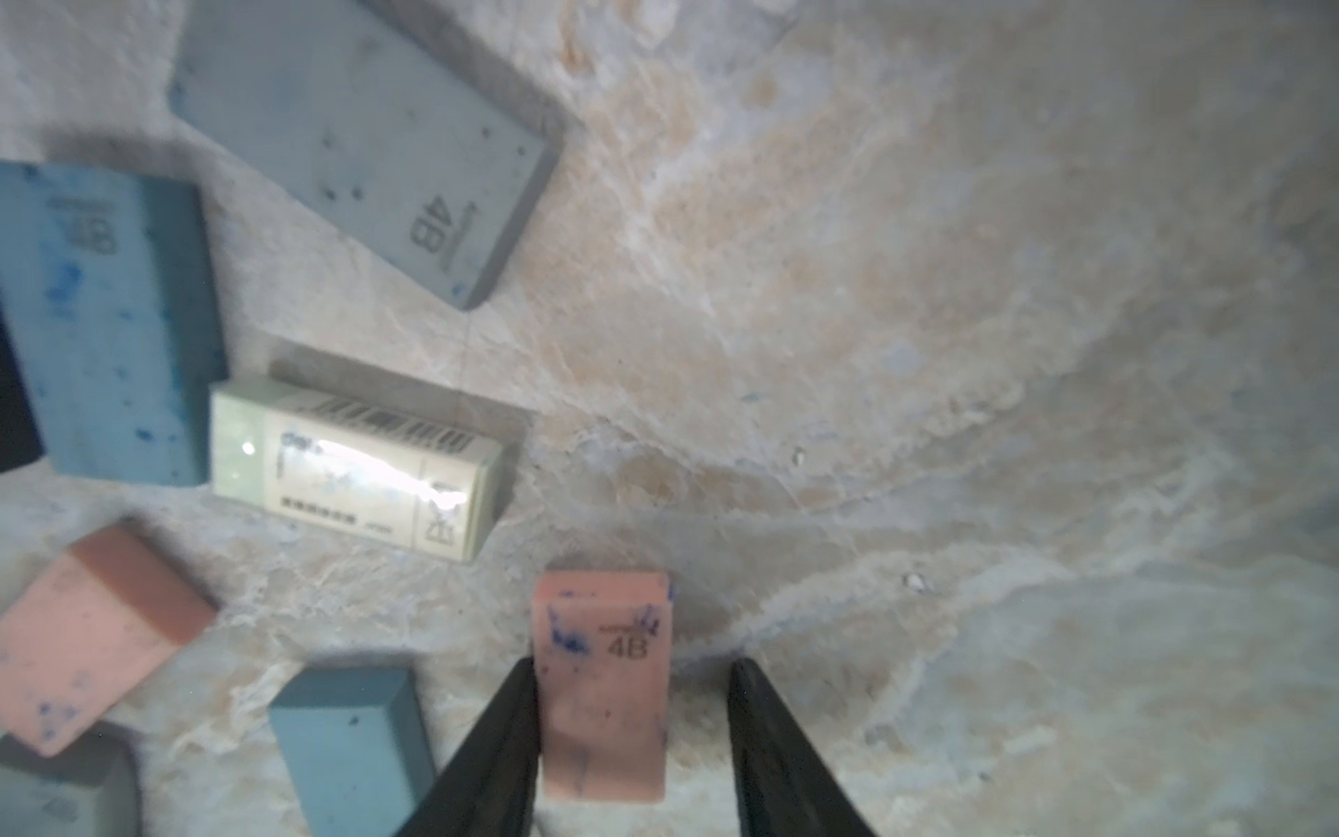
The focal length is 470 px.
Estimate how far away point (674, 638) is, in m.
0.094
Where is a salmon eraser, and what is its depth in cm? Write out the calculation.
Position in the image: (597, 614)
Edge pixels: (538, 685), (667, 687)
Apparent size = sqrt((667 - 538)**2 + (687 - 685)**2) = 129 px
True size ~ 2.4 cm
Distance = focal length * true size / apparent size = 470 * 2.4 / 129 = 8.7 cm
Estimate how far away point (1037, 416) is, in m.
0.079
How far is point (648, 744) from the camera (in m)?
0.089
